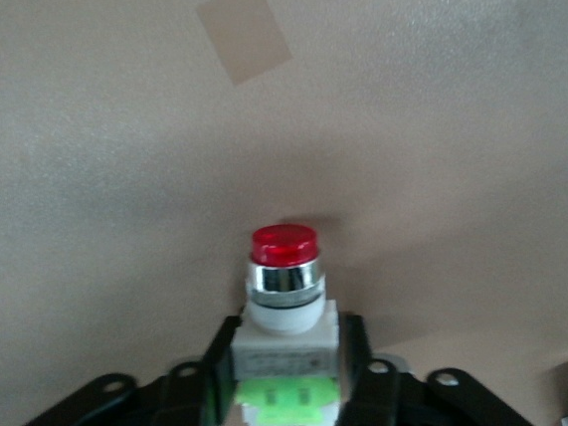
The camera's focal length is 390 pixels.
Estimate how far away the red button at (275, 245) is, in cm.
13.6
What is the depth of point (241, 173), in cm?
14.2
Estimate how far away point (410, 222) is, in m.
0.147
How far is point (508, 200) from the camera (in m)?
0.146
